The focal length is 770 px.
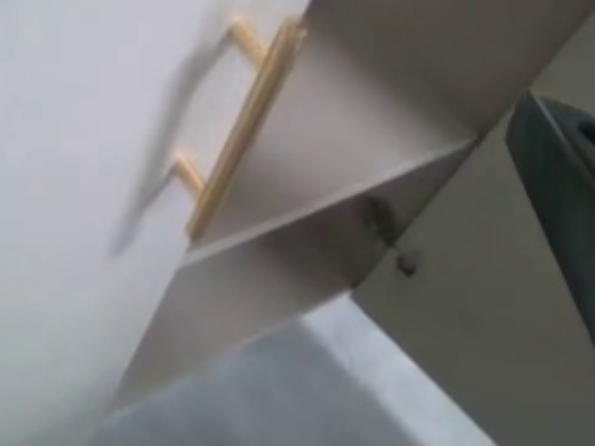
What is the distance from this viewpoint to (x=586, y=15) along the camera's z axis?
2.159 ft

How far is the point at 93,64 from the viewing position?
264 millimetres

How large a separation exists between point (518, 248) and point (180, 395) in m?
0.43

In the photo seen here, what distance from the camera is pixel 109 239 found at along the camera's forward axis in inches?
15.64

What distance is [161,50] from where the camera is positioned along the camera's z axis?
0.29 m

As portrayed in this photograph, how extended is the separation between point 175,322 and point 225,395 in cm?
16.7

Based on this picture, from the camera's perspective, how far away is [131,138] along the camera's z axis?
0.33 meters

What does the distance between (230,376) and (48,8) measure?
80.9 centimetres

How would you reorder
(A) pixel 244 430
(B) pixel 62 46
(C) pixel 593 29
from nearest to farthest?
(B) pixel 62 46 → (C) pixel 593 29 → (A) pixel 244 430

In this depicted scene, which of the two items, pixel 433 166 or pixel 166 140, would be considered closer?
pixel 166 140

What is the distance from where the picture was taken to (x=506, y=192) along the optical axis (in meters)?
0.78

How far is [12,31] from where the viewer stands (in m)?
0.22

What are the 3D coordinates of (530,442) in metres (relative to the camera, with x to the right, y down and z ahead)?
(0.249, 0.239, 0.918)

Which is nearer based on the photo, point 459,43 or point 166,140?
point 166,140

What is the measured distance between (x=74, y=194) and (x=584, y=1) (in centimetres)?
48.8

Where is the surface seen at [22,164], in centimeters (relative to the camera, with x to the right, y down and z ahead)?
(-10.8, -2.3, 28.8)

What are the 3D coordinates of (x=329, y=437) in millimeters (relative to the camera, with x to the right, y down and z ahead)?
(34, 266, 1002)

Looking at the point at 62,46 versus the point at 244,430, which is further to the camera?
the point at 244,430

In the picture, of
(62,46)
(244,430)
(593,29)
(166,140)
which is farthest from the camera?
(244,430)

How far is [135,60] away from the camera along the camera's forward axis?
0.917 feet

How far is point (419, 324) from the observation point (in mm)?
931

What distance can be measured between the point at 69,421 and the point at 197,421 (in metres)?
0.30

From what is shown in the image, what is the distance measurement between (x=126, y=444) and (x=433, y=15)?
22.77 inches
